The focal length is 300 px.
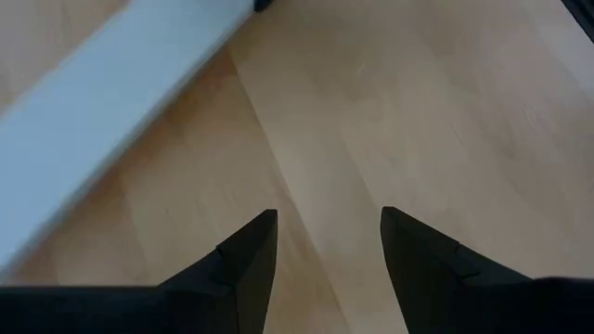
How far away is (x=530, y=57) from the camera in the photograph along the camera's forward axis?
205 millimetres

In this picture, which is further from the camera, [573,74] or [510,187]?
[573,74]

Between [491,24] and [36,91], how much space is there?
0.279 meters

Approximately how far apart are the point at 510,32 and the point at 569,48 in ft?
0.133

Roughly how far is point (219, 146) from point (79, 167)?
6.9 centimetres

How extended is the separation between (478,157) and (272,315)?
153mm

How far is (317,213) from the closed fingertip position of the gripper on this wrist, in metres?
0.062

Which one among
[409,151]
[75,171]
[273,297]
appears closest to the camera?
[75,171]

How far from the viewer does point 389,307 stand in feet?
0.524

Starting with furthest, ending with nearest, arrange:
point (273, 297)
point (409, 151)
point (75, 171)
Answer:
point (409, 151) > point (273, 297) > point (75, 171)

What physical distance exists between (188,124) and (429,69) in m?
0.160

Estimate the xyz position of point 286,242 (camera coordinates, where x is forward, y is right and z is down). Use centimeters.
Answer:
(16.6, -0.7, 4.0)

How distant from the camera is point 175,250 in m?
0.162

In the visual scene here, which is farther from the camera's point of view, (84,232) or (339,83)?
(339,83)

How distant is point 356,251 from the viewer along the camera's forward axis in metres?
0.167

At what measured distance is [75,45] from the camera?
18.9cm

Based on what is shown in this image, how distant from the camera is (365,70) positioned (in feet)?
0.648

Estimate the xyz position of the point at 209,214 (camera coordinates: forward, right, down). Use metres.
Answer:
(0.168, -0.050, 0.025)

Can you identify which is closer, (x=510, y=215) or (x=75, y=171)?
(x=75, y=171)

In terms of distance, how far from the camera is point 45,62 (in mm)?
185

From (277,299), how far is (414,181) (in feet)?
0.337

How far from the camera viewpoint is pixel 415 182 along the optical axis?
178 mm

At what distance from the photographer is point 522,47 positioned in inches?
8.14

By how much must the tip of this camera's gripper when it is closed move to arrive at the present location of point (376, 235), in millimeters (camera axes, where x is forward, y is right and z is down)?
(60, 33, 18)

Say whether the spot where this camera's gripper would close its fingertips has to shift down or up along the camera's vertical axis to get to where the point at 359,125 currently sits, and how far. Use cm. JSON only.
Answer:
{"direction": "up", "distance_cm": 4.6}

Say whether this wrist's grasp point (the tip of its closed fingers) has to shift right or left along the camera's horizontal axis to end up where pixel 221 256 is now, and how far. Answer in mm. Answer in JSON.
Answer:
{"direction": "left", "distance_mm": 28}

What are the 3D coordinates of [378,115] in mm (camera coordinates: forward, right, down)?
(189, 50, -34)
